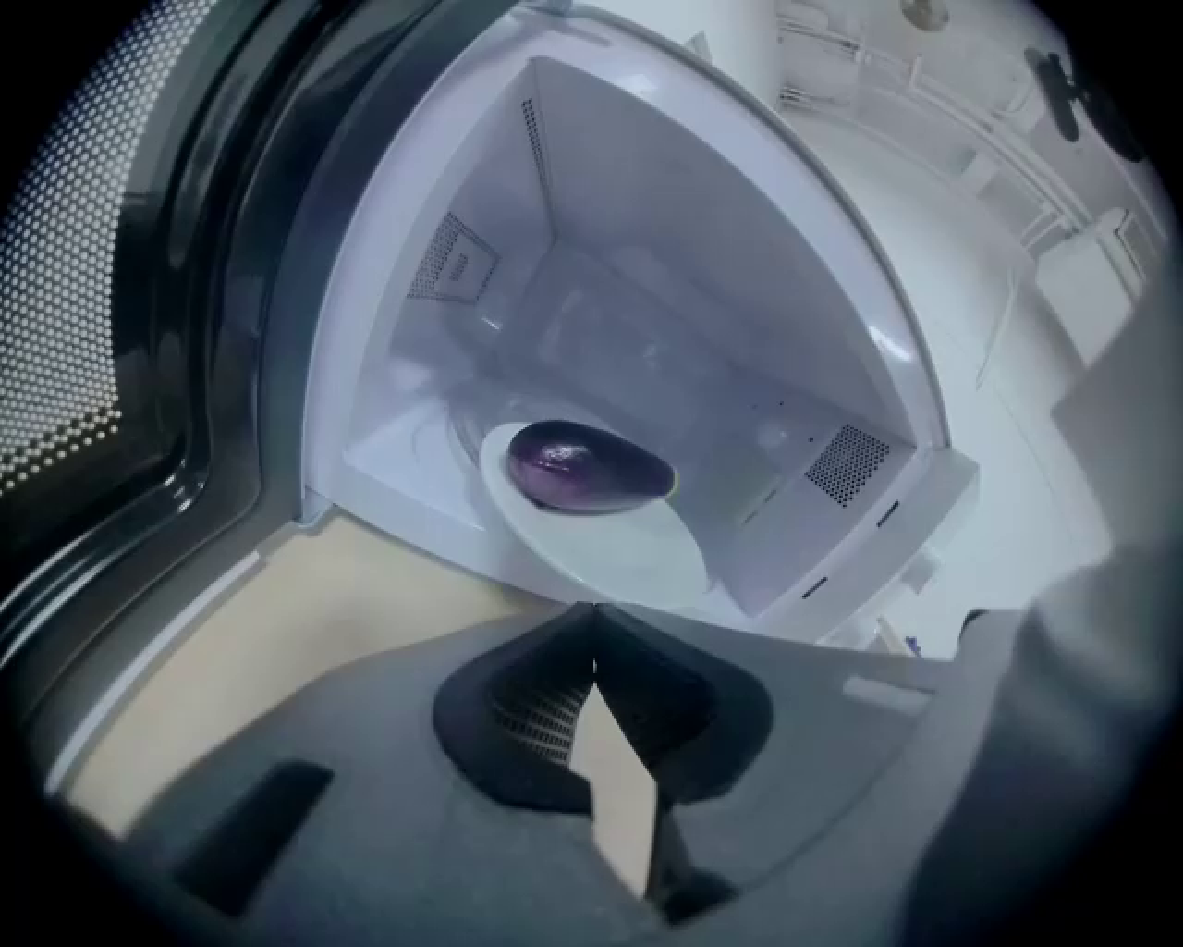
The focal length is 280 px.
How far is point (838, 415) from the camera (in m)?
0.188
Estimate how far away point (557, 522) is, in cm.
14.4
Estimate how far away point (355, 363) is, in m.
0.086
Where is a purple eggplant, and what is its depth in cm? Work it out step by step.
Position in the image: (588, 463)
Edge pixels: (579, 514), (600, 429)
Size in pixels = sqrt((600 - 579)**2 + (514 - 429)**2) = 88 px
True size ~ 4.6 cm
Depth = focal length * true size / size in pixels = 280 * 4.6 / 88 = 14.6 cm
